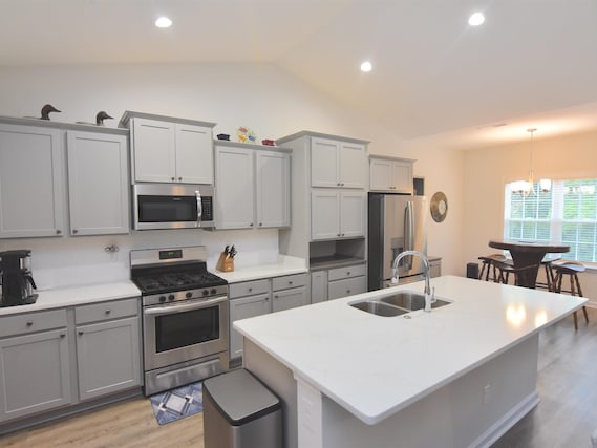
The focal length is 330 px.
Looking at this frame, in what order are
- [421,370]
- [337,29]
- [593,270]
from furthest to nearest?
[593,270] > [337,29] > [421,370]

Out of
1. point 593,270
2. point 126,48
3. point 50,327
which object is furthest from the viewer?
point 593,270

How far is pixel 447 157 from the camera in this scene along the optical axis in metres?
6.50

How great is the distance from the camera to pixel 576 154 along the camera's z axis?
5373 millimetres

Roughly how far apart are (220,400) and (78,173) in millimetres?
2121

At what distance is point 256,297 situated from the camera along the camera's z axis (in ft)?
10.8

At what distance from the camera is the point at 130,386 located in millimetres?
2613

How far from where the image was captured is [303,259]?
12.2 ft

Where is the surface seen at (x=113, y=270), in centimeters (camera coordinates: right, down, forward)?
(-173, 43, 303)

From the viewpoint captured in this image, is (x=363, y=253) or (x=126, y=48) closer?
(x=126, y=48)

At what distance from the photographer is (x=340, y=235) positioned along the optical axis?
13.1ft

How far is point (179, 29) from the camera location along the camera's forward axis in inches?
109

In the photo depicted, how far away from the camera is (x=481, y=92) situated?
12.9 ft

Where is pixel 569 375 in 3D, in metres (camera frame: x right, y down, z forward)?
(2.50, 1.40, 3.19)

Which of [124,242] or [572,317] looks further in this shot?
[572,317]

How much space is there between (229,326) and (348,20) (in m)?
3.16

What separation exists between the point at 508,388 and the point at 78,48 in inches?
163

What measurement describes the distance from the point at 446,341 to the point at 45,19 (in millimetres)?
3134

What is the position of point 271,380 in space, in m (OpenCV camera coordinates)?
(-0.15, 0.84, 1.77)

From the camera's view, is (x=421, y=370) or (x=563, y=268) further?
(x=563, y=268)

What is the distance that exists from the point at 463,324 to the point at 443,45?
2.78 m

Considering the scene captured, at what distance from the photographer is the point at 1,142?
233 centimetres

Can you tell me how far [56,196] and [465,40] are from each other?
388 cm
